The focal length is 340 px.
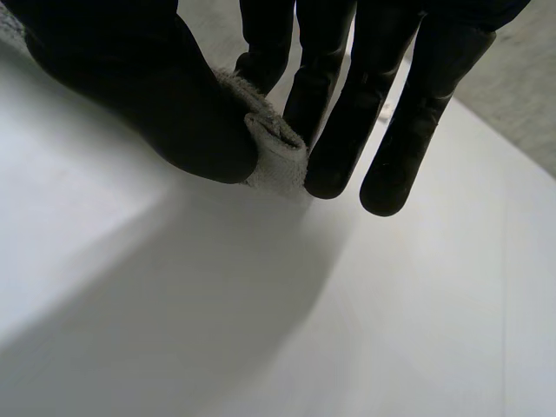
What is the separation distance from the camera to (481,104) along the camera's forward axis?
0.579 metres

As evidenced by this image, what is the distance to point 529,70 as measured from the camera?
52.6cm

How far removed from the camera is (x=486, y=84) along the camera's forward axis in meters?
0.562

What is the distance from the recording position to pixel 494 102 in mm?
568

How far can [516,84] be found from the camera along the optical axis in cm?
54.2

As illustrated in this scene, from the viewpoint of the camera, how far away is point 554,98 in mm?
527

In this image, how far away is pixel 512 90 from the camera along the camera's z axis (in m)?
0.549

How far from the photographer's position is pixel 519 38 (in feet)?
1.686
